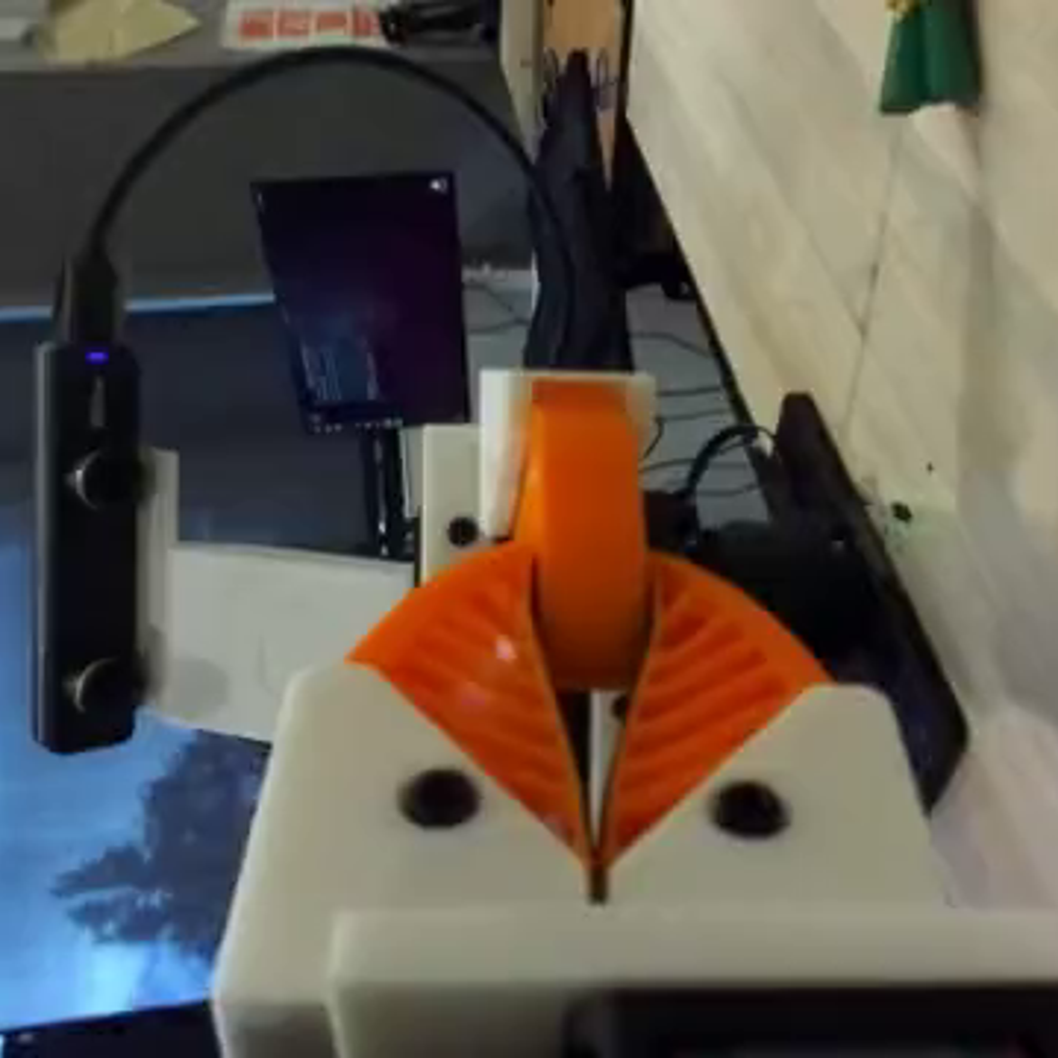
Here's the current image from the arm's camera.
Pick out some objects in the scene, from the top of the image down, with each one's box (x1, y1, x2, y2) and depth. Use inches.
- green object: [882, 0, 982, 115], 13.6 in
- black computer monitor: [253, 173, 470, 432], 77.2 in

